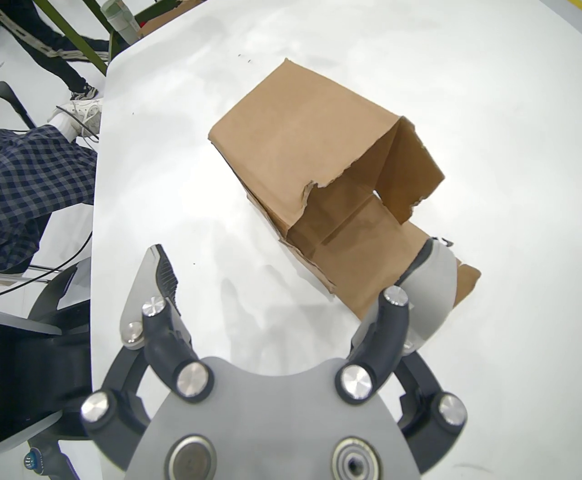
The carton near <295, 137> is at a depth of 4.7 inches.
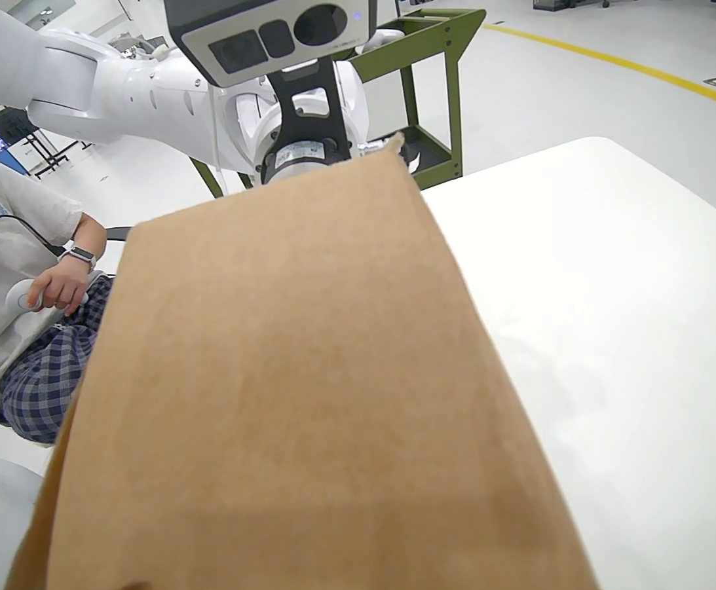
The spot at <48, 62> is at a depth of 10.4 inches.
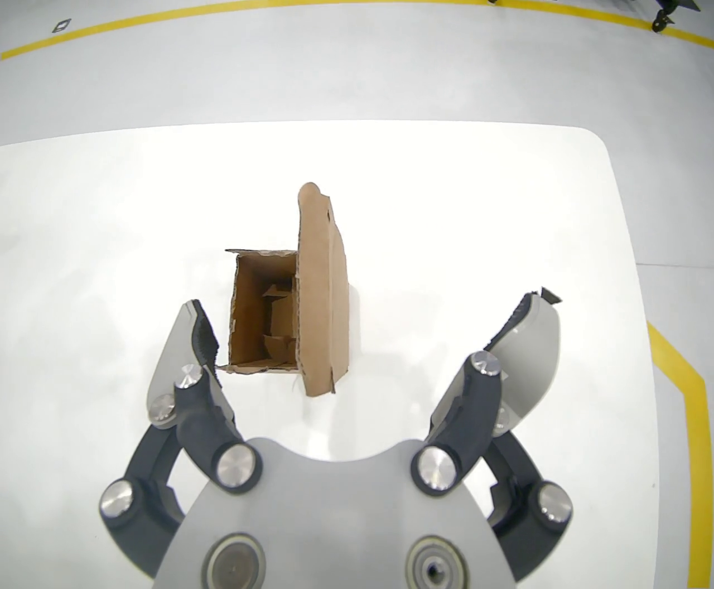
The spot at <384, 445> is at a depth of 9.3 inches.
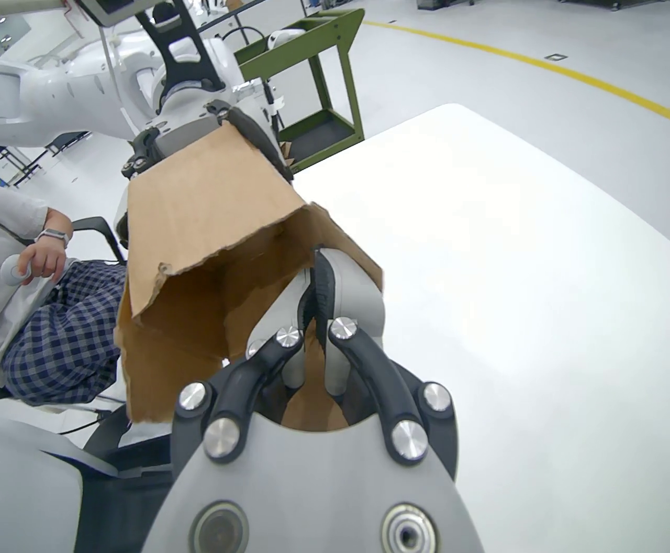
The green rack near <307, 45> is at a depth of 25.2 inches.
